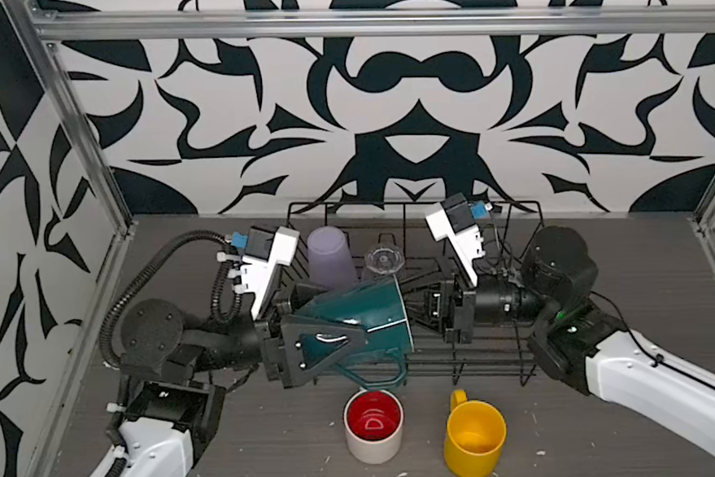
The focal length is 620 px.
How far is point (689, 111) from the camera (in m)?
1.099
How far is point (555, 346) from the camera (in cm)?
63.5
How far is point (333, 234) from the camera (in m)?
0.993
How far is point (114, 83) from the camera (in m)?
1.043
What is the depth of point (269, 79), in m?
1.053
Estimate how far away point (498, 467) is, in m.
0.897
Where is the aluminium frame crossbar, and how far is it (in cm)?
(392, 23), 95.4 cm
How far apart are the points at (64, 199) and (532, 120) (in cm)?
84.2
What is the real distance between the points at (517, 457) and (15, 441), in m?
0.761
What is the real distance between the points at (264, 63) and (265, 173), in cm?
23.3
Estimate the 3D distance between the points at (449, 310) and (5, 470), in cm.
72.3
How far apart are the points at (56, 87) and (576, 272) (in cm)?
90.2
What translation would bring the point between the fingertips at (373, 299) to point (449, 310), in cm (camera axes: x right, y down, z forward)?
8.1, 1.1, -1.6
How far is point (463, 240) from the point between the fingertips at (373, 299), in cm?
11.6
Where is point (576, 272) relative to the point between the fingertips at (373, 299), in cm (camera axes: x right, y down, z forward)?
19.6, -2.9, -7.9
